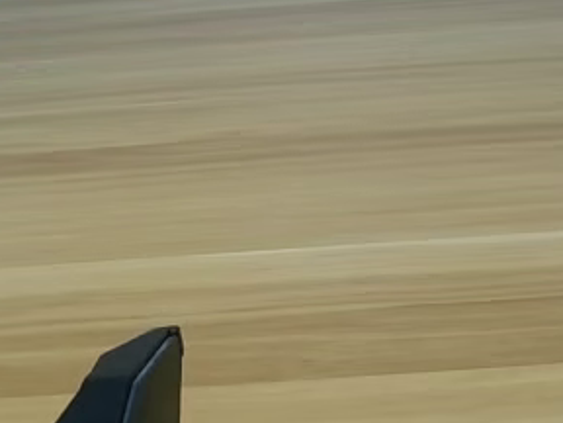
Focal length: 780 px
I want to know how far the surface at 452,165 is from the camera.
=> 0.352 metres from the camera.
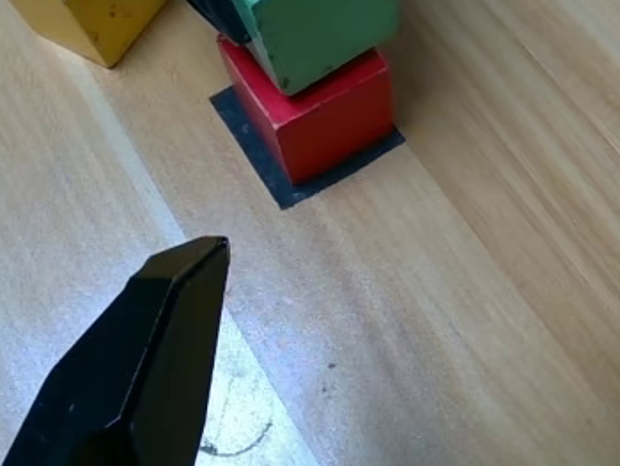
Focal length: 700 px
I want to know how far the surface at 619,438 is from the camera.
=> 0.197 metres from the camera.
